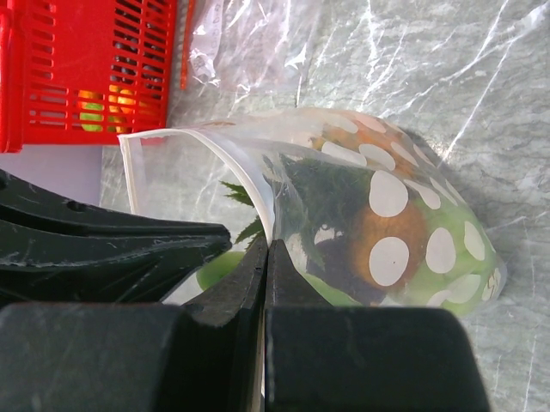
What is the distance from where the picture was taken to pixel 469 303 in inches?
9.89

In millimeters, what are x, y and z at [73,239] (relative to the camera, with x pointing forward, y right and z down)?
(150, -93, 16)

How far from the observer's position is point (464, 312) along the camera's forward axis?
10.06 inches

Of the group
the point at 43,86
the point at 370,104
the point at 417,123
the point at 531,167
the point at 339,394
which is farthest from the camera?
the point at 43,86

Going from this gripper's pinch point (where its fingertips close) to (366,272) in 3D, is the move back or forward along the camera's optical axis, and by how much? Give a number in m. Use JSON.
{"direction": "forward", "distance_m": 0.038}

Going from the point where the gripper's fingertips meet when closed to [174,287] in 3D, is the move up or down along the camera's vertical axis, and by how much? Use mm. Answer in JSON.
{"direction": "down", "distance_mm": 30}

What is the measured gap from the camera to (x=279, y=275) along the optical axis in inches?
3.89

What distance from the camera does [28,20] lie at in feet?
1.255

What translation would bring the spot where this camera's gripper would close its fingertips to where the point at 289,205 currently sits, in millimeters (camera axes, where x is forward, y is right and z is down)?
(5, 9, -18)

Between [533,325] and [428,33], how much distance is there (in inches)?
11.20

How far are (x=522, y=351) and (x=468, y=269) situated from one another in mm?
126

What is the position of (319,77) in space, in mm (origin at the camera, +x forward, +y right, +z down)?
(405, 45, -152)

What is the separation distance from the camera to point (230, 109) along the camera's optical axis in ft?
1.622

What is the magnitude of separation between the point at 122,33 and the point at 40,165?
1.173 ft

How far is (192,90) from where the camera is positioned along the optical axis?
1.787ft

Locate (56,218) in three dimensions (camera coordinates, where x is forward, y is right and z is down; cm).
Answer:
(15.2, -10.2, 0.6)

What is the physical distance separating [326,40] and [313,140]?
9.66 inches

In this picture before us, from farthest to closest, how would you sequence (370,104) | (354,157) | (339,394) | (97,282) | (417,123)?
1. (370,104)
2. (417,123)
3. (354,157)
4. (97,282)
5. (339,394)

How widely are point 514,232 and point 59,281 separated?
0.335 meters

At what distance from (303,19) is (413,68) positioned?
0.523 feet

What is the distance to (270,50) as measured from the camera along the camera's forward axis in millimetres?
447

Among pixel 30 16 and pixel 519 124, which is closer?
pixel 519 124

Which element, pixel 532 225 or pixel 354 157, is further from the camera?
pixel 532 225

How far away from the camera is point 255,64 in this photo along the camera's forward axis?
464mm

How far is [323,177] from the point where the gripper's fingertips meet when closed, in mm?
52

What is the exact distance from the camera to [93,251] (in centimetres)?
15.2
